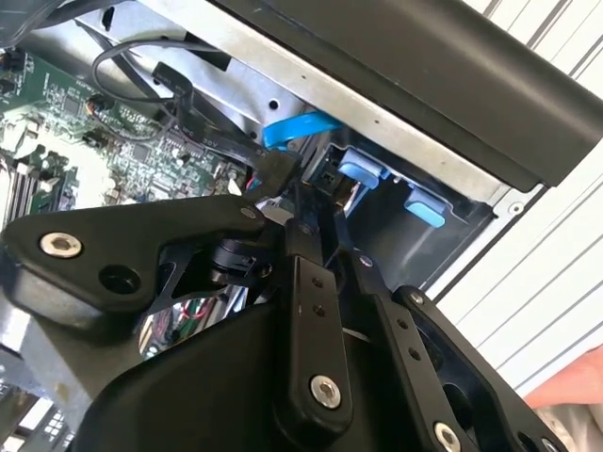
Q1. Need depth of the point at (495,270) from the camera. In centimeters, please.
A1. 33.6 centimeters

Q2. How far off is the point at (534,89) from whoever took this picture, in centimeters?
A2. 11.8 centimeters

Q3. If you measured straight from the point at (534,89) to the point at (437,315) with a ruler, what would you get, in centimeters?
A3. 7.8 centimeters

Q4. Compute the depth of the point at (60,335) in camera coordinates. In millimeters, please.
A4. 64 millimeters

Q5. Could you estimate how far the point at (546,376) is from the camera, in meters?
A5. 0.394 meters

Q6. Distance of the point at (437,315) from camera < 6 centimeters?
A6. no

